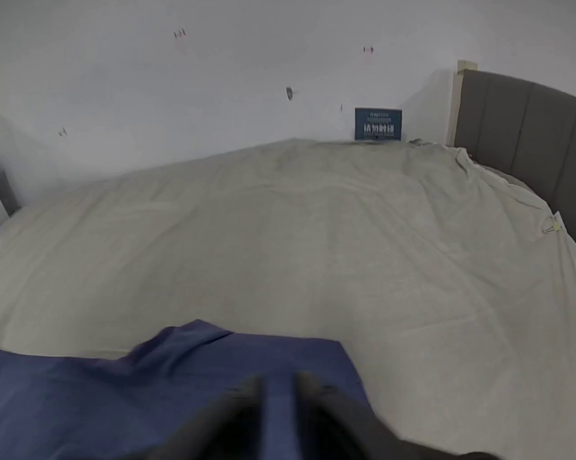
Pixel 417,348 has a depth from the camera of 21.1 centimeters.
Pixel 454,160 lies at roughly 59.5 centimeters from the camera.
From the viewpoint of this photo, pixel 177,365 is 20.1 centimeters away.
The distance between the lens and pixel 420,262 is 30.2 centimeters.
The actual distance between pixel 243,268 and pixel 454,160 is close to 63.4 centimeters.
